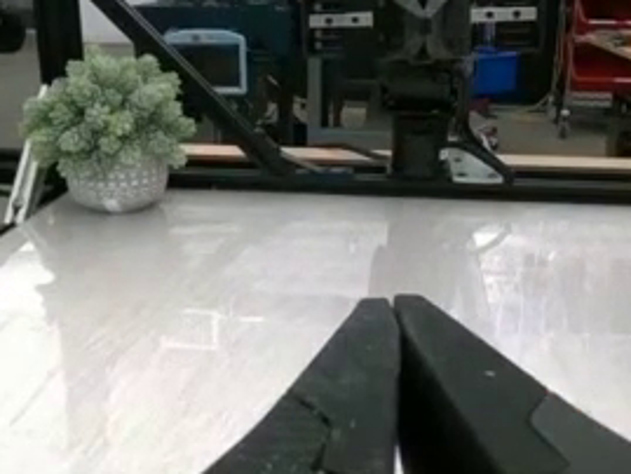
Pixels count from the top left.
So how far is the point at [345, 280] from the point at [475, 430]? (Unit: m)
0.494 m
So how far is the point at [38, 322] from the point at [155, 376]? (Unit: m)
0.107 m
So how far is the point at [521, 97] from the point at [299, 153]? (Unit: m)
3.560 m
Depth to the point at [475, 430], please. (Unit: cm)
6.8 cm
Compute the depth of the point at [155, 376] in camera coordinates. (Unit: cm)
43.9 cm
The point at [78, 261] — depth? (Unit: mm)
591 mm
